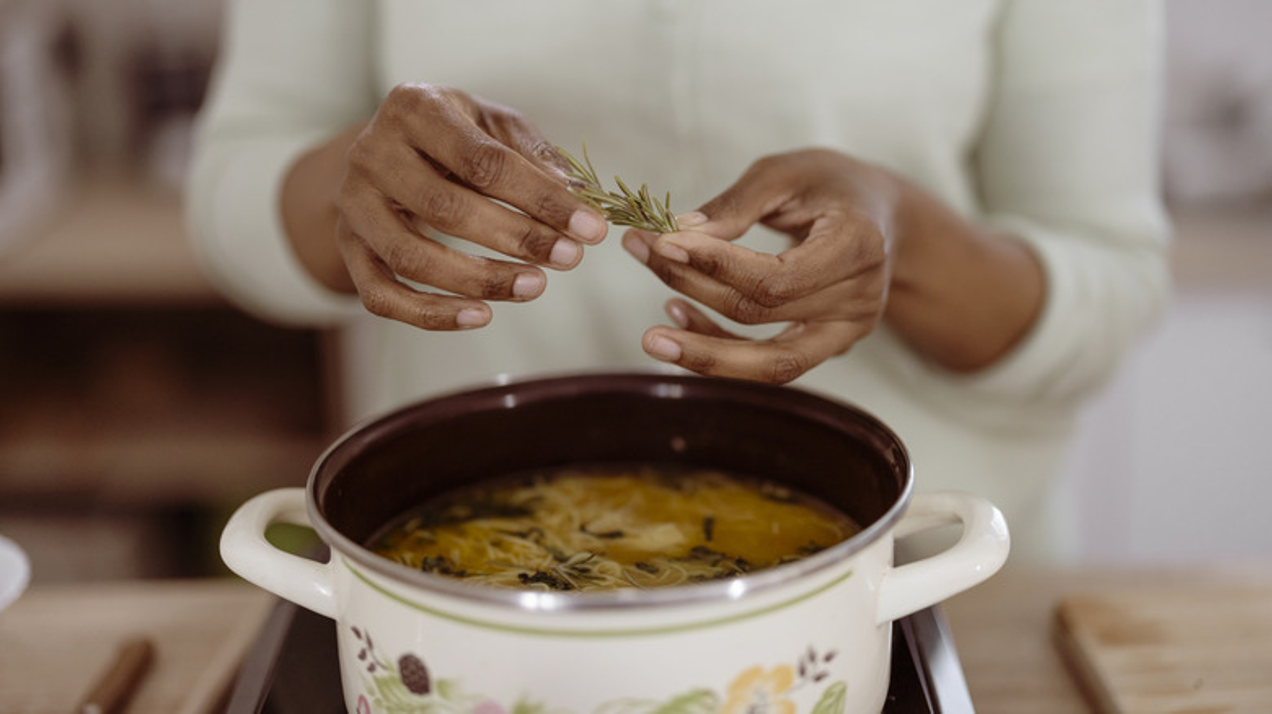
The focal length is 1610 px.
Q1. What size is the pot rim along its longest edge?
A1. 7.3 inches

